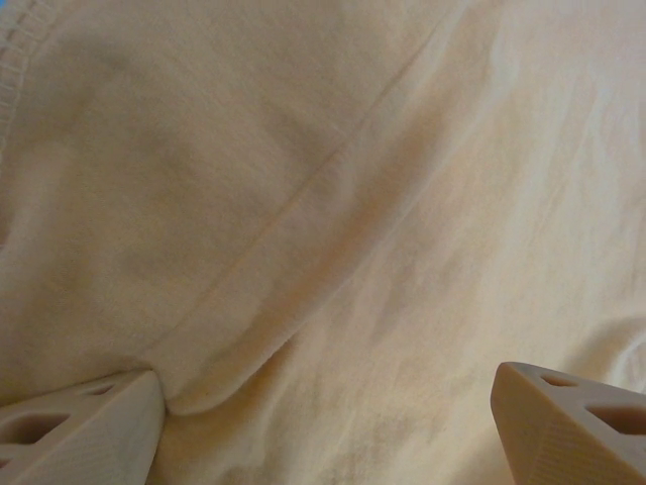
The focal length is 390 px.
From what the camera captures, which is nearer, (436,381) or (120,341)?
(120,341)

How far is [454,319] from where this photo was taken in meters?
0.149

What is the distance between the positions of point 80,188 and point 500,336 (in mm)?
164

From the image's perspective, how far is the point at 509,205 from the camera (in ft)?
0.526

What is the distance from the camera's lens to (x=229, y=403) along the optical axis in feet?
0.335

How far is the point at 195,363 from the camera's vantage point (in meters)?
0.095

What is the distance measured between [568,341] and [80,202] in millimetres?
228

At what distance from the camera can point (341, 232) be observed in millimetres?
116

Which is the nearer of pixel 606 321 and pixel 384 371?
pixel 384 371

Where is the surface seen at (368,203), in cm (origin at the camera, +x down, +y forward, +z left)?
(-1.1, 12.1, -1.5)

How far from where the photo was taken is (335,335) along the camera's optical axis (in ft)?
0.394

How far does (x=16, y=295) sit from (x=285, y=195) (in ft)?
0.204

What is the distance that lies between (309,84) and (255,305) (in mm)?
61

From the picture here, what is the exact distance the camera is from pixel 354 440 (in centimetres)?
12.5

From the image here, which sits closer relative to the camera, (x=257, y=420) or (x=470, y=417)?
(x=257, y=420)

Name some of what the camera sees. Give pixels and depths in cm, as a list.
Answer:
- shirt [333,202]: 11.3 cm

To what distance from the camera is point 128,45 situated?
0.083m

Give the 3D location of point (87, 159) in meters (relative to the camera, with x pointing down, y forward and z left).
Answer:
(-0.017, 0.083, 0.049)
